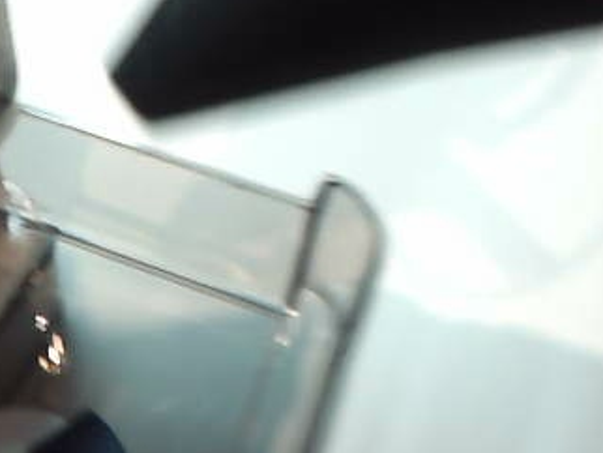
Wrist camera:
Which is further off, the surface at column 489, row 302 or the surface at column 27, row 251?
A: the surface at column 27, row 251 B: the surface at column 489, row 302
B
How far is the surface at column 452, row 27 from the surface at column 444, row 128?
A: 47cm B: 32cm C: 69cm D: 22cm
D
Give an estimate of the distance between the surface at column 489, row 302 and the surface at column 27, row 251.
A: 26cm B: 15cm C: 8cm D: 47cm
B
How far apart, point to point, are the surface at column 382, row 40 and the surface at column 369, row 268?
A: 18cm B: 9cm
A
